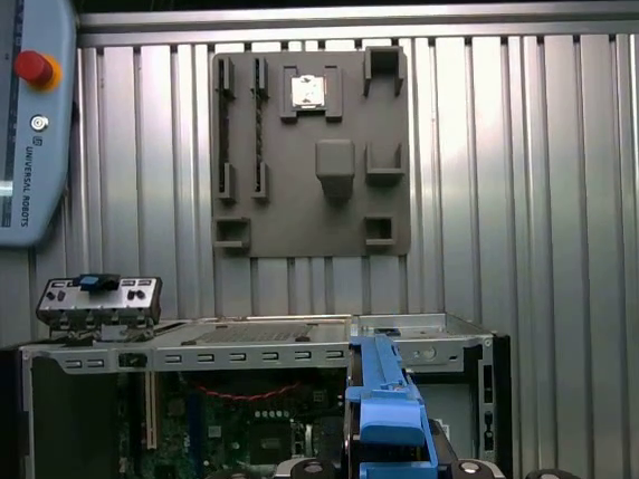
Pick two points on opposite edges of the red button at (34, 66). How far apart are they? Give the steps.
Real size ≈ 2.8 cm
Edges: (26, 80), (41, 55)
Size in pixels = √((41 − 26)² + (80 − 55)²) = 29 px
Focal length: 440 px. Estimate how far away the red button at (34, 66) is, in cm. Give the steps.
Distance = focal length × real size ÷ size in pixels = 440 × 2.8 ÷ 29 = 42.5 cm
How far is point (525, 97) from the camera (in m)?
0.480
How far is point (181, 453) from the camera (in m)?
0.453
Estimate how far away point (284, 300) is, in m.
0.473
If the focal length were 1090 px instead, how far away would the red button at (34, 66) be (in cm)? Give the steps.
Distance = focal length × real size ÷ size in pixels = 1090 × 2.8 ÷ 29 = 105.2 cm
